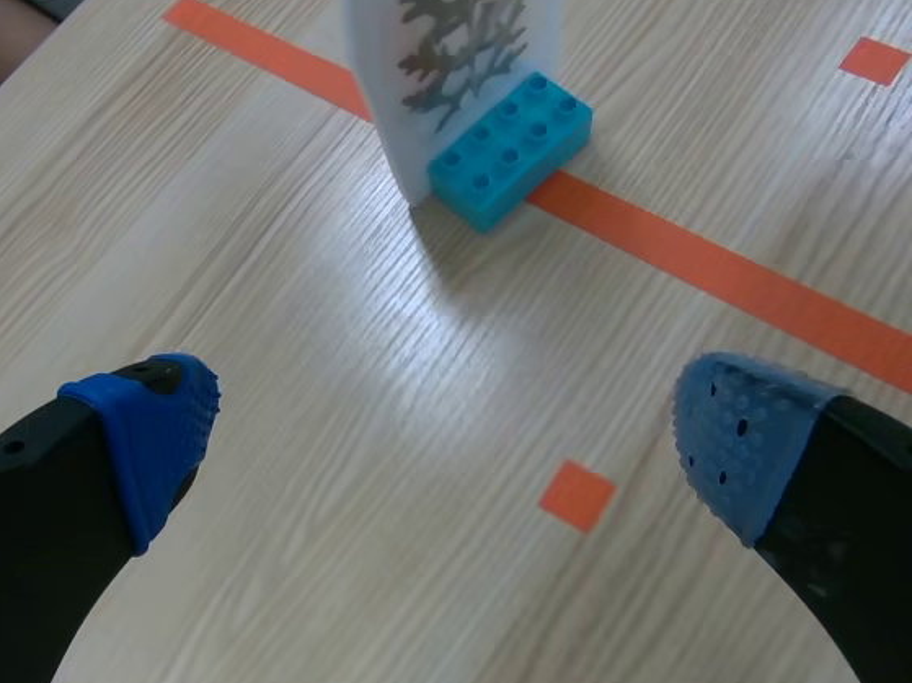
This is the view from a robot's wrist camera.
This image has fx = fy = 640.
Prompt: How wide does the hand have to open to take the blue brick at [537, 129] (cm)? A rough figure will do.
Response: roughly 3 centimetres

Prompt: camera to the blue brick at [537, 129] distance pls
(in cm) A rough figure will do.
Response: Looks like 25 centimetres.

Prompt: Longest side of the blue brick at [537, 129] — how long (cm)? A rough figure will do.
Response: About 7 centimetres, I think.

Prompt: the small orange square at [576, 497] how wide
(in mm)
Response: Just about 19 millimetres.

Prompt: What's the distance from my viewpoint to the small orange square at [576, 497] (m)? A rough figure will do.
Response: 0.22 metres from the camera.

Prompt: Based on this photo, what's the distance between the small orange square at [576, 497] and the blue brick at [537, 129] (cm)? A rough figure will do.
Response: Close to 14 centimetres.

